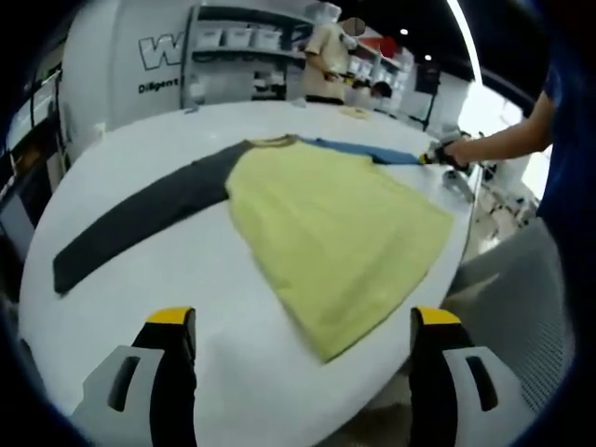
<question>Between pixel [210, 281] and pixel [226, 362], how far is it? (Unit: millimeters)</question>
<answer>Approximately 79 millimeters.</answer>
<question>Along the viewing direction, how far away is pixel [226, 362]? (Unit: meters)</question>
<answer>Approximately 0.117 meters.</answer>
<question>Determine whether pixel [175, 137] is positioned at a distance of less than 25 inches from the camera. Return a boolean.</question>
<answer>True</answer>
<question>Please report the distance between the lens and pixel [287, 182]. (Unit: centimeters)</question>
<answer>Approximately 30.9 centimeters.</answer>
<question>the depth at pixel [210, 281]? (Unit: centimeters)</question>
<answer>Approximately 17.0 centimeters.</answer>
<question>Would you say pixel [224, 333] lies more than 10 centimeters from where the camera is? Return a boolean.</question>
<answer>True</answer>
